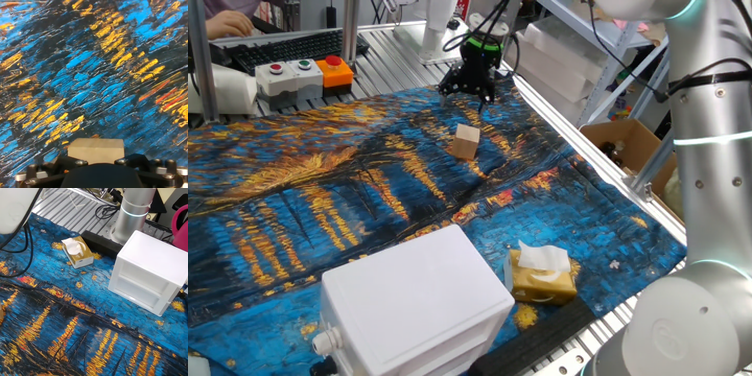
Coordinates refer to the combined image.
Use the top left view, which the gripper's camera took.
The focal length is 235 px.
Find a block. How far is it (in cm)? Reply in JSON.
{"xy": [95, 147], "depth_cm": 24.5}
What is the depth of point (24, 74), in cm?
30.4
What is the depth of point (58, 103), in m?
0.30
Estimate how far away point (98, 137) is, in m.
0.30
